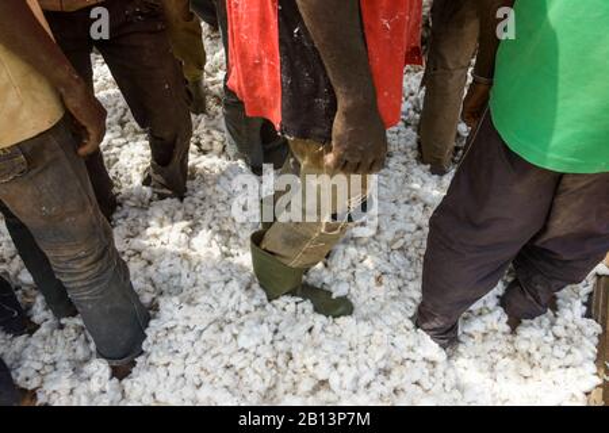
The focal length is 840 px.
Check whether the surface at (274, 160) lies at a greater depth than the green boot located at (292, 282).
yes
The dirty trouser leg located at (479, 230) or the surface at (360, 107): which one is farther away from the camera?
The dirty trouser leg located at (479, 230) is more distant.
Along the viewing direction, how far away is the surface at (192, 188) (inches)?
About 111.8 inches from the camera.
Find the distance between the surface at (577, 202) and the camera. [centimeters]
I'd estimate 200.0 centimeters.
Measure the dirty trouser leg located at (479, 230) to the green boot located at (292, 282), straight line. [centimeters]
~58.3 centimeters
